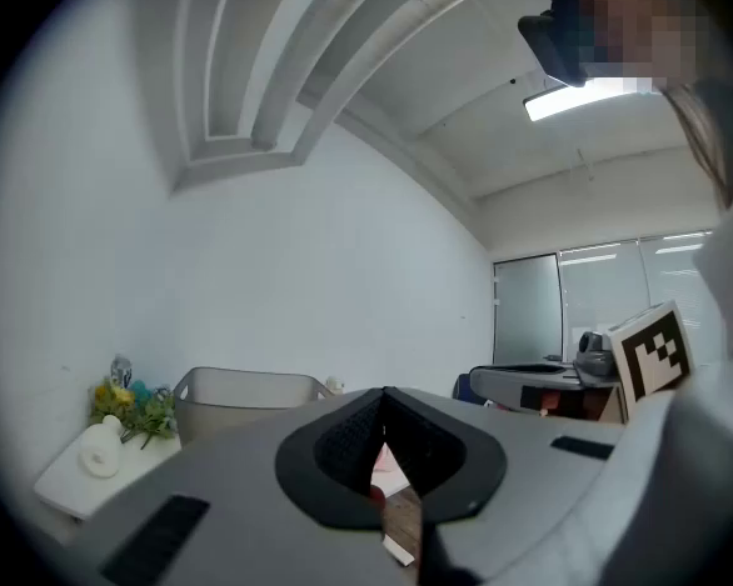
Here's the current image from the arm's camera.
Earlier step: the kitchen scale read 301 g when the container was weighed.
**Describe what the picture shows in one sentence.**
A wide-angle view past a gripper shows a white-walled room with a grey bin, some greenery and yellow flowers beside a round white object, and a black-and-white marker on the right.

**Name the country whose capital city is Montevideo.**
Uruguay

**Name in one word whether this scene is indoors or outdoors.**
Indoors

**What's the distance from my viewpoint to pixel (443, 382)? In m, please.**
1.52 m

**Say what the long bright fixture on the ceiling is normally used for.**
Lighting the room

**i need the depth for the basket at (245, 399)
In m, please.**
0.49 m

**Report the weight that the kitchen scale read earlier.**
301 g

